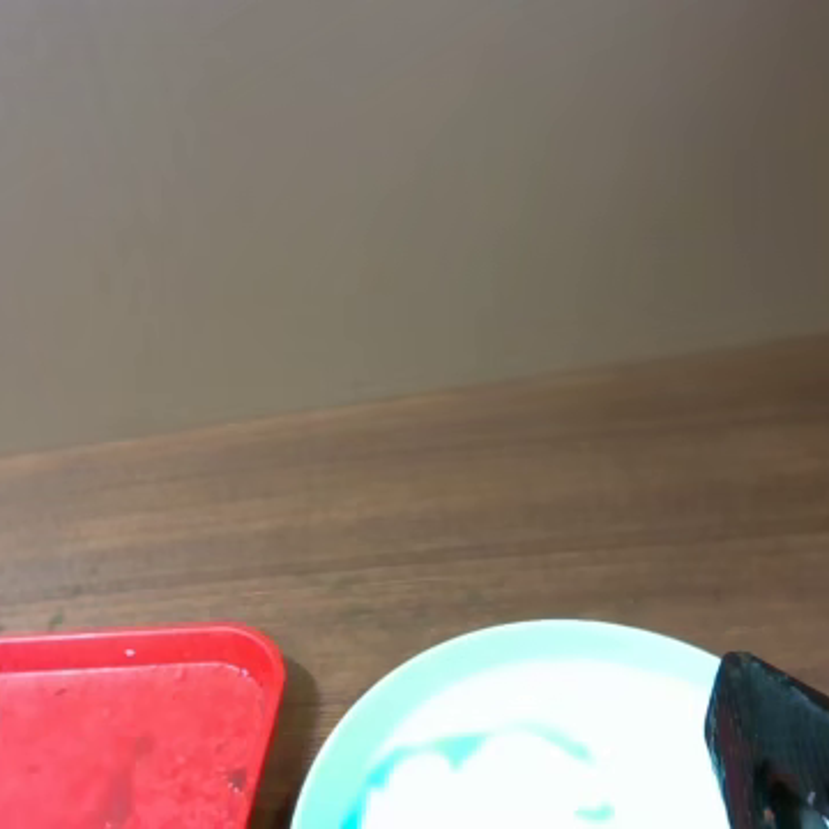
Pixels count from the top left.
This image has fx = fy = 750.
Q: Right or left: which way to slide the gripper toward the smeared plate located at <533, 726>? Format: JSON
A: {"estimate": "right"}
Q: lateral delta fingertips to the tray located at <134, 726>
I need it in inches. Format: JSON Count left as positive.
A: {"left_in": 4.0}
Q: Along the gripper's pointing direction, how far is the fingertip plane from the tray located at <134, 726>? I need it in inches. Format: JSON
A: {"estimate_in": 7.3}
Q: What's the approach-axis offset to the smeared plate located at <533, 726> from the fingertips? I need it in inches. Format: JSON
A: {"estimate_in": 5.8}
